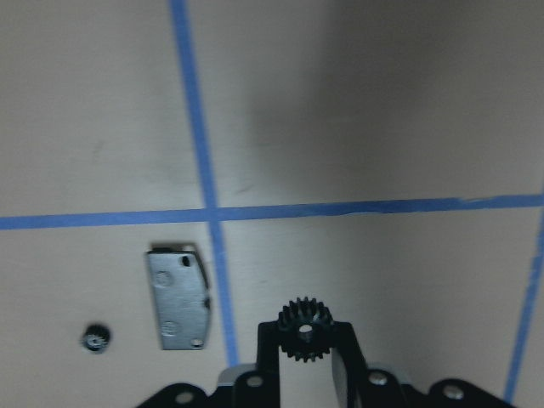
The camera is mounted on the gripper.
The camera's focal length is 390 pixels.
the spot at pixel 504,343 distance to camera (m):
0.33
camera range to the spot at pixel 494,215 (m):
0.28
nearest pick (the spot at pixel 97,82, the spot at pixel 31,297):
spot at pixel 97,82
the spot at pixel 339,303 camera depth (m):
0.31
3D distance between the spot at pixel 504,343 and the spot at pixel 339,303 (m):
0.15
